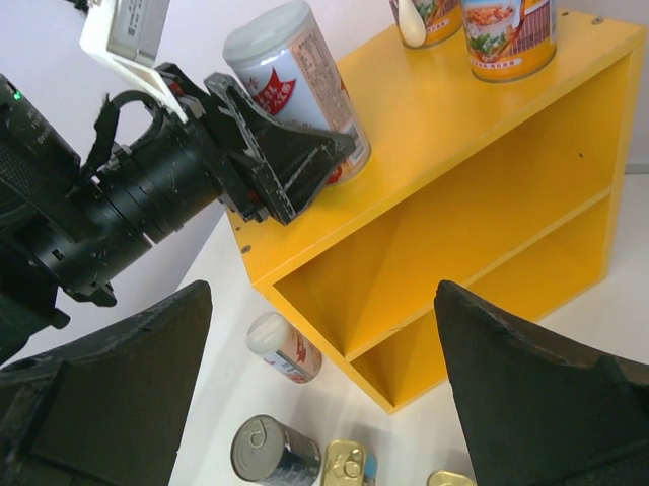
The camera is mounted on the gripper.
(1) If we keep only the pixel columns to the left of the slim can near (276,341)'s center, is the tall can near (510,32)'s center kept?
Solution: no
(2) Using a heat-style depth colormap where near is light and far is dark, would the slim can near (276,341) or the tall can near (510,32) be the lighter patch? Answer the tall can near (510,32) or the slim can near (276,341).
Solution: the tall can
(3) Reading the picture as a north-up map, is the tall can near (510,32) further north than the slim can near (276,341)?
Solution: yes
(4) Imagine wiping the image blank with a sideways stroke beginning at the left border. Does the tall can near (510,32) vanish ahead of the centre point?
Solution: no
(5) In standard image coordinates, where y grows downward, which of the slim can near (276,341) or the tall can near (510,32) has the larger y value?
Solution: the slim can
